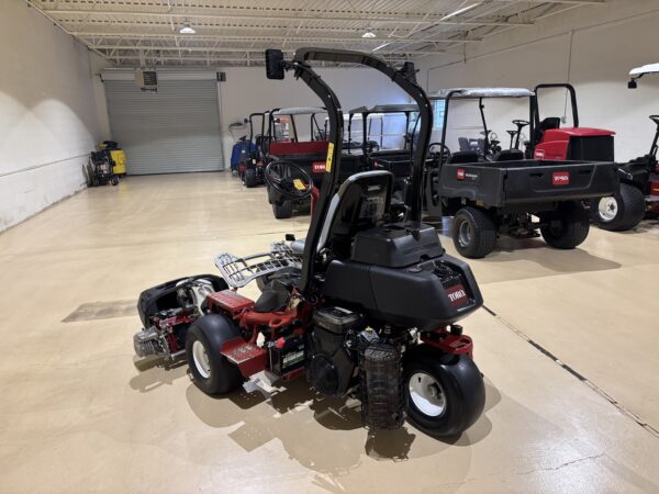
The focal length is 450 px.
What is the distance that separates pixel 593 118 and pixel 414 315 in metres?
9.41

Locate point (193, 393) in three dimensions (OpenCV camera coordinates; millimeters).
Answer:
(-778, 842, 2596)

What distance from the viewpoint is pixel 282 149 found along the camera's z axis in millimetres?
8414

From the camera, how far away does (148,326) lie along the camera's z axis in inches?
115

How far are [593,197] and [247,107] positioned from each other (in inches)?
542

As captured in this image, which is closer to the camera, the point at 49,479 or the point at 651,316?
the point at 49,479

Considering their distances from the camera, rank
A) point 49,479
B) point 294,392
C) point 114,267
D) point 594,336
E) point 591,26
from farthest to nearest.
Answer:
point 591,26, point 114,267, point 594,336, point 294,392, point 49,479

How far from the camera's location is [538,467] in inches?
77.5

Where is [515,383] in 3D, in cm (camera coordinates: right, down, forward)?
(108, 79, 262)

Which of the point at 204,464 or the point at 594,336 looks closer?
the point at 204,464

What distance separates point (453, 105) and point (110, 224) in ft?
36.0

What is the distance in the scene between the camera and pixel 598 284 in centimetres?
414

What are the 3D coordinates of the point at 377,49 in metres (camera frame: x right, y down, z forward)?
(1.57, -6.49, 14.88)

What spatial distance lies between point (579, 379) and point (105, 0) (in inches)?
408

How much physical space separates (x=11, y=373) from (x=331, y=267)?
2.24 metres

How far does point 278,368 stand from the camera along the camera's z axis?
2.33m

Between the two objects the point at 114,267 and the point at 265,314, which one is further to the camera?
the point at 114,267

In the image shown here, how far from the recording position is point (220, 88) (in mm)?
16047

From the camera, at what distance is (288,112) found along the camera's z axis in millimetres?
9422

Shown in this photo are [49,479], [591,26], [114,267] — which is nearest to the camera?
[49,479]

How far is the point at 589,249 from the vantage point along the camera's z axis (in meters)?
5.29

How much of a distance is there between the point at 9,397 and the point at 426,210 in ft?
16.3

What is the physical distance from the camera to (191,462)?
6.72ft
